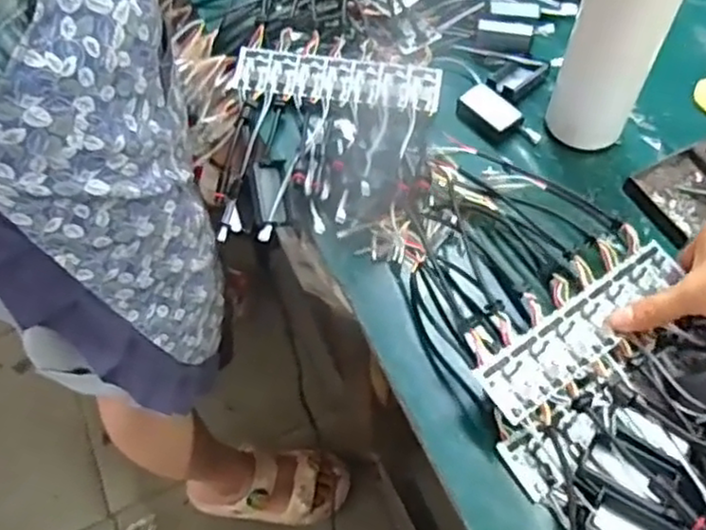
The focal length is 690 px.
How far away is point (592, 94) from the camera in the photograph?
538 mm

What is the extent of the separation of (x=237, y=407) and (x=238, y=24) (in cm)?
73.0

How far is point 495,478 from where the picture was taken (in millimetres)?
439

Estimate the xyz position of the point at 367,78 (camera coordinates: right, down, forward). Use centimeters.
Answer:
(1.2, -16.2, 59.8)

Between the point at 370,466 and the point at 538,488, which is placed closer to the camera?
the point at 538,488

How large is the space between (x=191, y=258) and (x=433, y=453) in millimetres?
263

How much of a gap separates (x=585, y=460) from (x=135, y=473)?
85.8 centimetres

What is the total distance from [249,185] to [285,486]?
25.63 inches

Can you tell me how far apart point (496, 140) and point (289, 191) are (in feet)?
0.597

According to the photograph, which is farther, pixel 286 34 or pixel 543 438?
pixel 286 34

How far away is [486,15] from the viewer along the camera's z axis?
61.6 centimetres

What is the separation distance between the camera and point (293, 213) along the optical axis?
54.8 centimetres

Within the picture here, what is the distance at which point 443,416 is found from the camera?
1.511 ft

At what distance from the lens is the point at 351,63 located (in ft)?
1.969

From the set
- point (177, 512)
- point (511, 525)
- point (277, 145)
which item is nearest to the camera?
point (511, 525)

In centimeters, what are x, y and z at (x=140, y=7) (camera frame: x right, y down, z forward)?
(-13.0, -15.9, 42.4)

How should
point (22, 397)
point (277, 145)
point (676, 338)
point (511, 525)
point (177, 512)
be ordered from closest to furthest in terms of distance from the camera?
point (511, 525) < point (676, 338) < point (277, 145) < point (177, 512) < point (22, 397)

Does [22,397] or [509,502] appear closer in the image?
[509,502]

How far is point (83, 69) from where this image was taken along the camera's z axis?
0.400 meters

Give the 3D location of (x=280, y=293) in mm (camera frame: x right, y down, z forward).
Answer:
(-125, 49, 1191)

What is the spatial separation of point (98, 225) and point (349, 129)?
0.217 m

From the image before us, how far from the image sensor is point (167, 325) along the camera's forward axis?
0.580 meters

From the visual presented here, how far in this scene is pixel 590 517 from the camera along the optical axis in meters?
0.413
